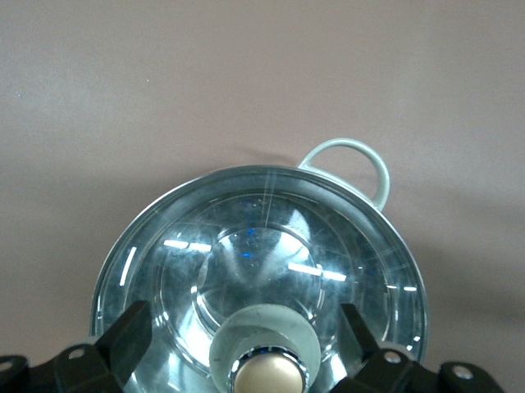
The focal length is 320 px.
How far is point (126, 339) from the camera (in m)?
0.123
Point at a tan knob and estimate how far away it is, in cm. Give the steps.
Position in the image: (268, 372)
Edges: (237, 372), (301, 372)
Span in the image = 301 - 237 = 64 px
Physical span ≈ 3.4 cm
Distance = focal length · physical span / span in the image = 320 · 3.4 / 64 = 17.0 cm
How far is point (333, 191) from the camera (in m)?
0.229
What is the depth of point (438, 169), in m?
0.366
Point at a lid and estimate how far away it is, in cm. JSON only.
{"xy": [241, 237], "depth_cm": 28.5}
